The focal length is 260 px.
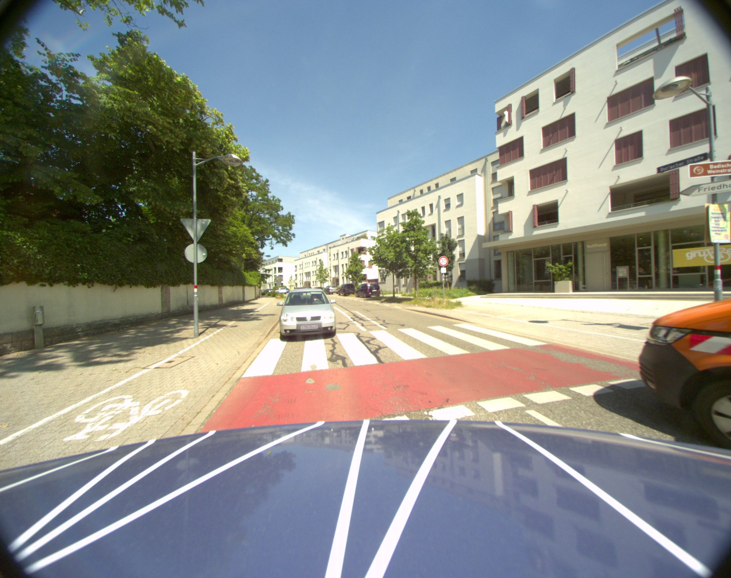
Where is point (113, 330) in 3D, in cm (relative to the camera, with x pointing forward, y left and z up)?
(879, 869, -133)

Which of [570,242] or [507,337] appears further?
[570,242]

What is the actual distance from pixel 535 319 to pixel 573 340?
10.7 ft

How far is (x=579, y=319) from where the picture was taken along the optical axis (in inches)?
379

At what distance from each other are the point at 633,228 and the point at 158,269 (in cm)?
2520

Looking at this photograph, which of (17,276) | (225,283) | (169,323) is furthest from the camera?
(225,283)

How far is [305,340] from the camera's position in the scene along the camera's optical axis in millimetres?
6890

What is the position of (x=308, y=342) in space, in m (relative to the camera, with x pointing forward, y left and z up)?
(7.69, 1.75, -1.50)

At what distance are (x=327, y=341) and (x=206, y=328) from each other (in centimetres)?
552

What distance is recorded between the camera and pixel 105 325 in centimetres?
855

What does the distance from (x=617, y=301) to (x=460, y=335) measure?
39.4ft

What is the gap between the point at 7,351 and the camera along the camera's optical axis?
608cm

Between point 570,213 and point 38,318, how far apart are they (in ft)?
85.5

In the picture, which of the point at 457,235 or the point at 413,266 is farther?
the point at 457,235

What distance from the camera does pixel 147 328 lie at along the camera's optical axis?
9865 millimetres

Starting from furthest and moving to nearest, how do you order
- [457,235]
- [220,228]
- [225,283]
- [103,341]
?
[457,235]
[225,283]
[220,228]
[103,341]

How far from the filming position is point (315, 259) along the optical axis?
242ft

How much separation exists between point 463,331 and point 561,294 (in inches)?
524

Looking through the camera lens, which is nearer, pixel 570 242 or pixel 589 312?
pixel 589 312

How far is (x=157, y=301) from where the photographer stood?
1096 centimetres

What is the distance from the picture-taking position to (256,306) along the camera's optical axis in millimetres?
19300

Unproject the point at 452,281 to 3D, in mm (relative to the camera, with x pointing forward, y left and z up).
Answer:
(33026, -11014, 1380)

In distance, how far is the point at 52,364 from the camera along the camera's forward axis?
582 cm
